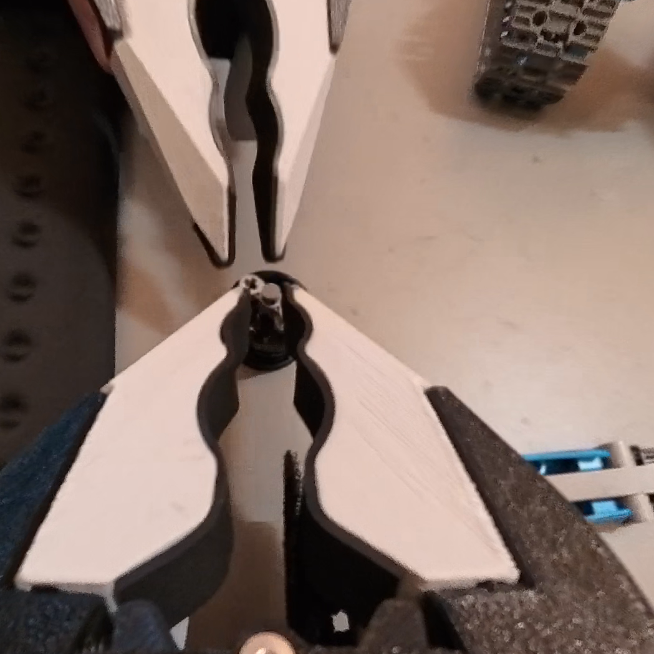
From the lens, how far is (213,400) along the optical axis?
3.73 inches

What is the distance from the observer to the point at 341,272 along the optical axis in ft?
0.670

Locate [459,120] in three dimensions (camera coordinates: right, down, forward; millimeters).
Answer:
(60, -98, 251)

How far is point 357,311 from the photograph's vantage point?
19.8 cm

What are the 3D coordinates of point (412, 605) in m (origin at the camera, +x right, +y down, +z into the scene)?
(0.010, 0.033, 0.061)

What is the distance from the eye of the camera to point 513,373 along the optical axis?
0.647ft

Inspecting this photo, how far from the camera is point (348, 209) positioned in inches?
8.59

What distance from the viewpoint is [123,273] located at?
188 millimetres

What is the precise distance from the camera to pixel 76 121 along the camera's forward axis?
7.50 inches

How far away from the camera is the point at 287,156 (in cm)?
15.0

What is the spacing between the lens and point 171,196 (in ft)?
0.676

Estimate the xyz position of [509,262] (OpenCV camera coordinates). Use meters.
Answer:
(0.073, -0.026, 0.220)
